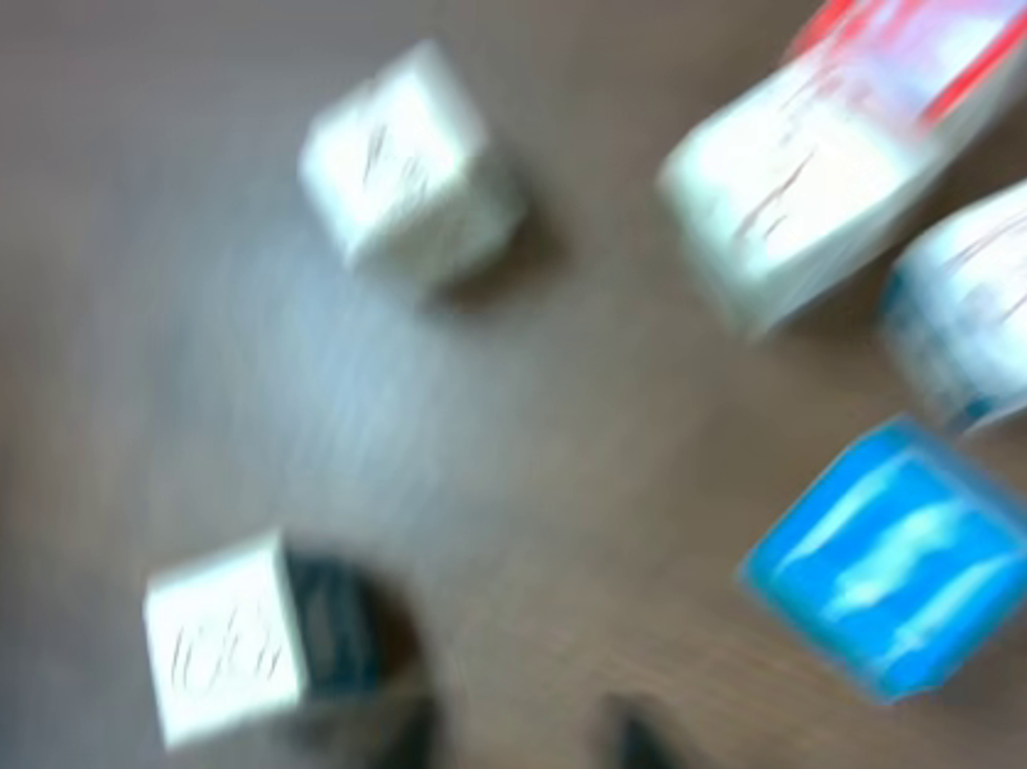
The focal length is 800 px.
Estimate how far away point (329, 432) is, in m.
0.181
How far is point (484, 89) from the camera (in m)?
0.188
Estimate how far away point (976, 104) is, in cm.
13.5
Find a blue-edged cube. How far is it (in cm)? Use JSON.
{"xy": [905, 554], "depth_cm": 11.7}
